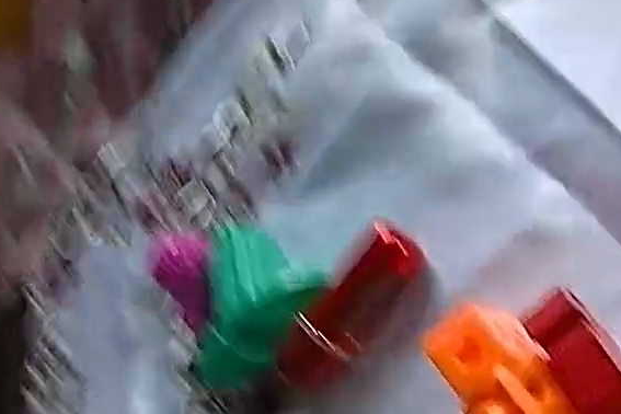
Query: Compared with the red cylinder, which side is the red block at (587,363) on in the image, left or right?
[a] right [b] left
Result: [a]
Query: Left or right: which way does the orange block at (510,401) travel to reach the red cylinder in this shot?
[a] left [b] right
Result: [a]
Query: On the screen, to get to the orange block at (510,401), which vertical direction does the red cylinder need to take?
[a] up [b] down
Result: [b]
